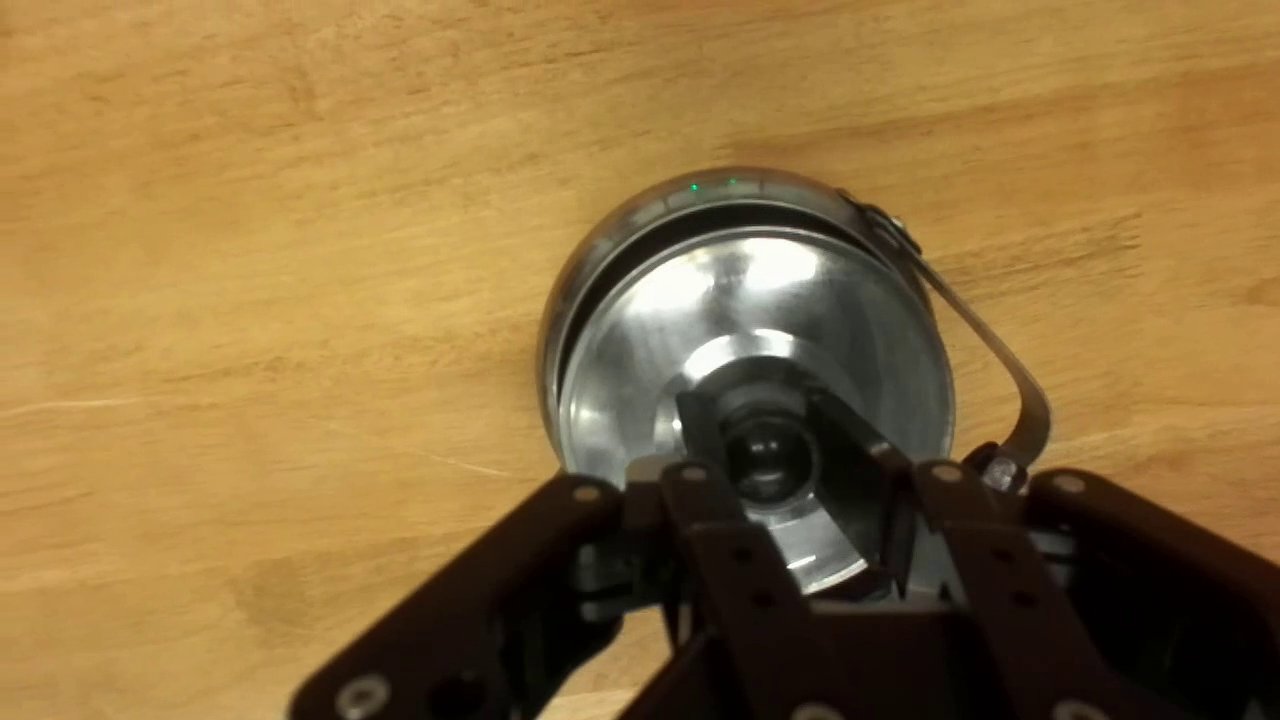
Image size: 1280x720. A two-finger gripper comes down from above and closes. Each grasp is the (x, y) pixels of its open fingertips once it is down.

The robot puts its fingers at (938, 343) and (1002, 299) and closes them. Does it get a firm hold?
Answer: Yes

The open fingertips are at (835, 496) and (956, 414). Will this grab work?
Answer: No

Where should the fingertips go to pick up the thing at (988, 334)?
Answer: [[966, 221], [1032, 461]]

